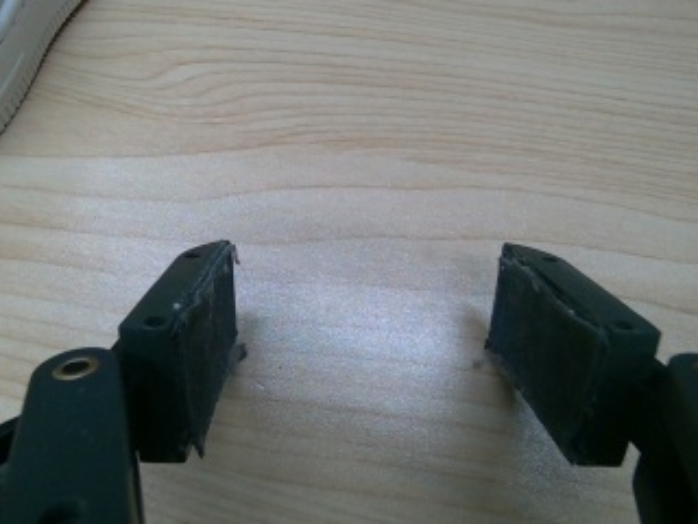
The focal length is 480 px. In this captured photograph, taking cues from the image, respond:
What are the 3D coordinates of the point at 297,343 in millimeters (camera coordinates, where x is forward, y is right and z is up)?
(107, -12, -19)

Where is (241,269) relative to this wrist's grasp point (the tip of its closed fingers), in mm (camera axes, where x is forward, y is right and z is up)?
(3, -30, 5)

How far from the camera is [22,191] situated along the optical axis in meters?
0.123

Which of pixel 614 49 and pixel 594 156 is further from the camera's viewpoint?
pixel 614 49

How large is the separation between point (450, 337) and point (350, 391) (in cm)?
2.6

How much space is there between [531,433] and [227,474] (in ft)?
0.207

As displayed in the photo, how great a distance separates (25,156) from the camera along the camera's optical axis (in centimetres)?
12.8

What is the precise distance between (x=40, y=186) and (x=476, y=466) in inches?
5.05

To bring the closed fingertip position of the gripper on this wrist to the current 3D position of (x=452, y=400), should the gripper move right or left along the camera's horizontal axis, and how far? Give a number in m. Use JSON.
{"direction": "right", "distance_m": 0.019}

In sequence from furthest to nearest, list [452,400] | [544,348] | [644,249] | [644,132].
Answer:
[644,132]
[644,249]
[452,400]
[544,348]

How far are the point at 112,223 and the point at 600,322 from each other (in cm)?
11.1

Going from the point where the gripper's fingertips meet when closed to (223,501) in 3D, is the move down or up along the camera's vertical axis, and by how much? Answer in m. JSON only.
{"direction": "down", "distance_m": 0.040}

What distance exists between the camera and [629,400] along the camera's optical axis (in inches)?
2.65

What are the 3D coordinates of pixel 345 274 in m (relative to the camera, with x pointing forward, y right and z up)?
(0.116, -0.001, -0.003)

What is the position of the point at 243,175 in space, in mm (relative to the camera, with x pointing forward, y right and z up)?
(129, -29, 24)

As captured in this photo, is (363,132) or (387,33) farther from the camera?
(387,33)

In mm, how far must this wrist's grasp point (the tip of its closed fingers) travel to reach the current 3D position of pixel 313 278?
13

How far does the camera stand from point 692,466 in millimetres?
53

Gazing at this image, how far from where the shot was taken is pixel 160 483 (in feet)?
0.299

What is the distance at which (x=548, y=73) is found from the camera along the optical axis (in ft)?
0.509

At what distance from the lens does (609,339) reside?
6.4cm

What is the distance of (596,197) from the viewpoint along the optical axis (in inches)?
5.18

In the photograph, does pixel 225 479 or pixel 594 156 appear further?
pixel 594 156

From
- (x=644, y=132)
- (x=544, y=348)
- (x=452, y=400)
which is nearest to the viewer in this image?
(x=544, y=348)

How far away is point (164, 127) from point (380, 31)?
0.079 metres

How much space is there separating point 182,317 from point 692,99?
167 mm

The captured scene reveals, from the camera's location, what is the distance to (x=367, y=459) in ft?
0.316
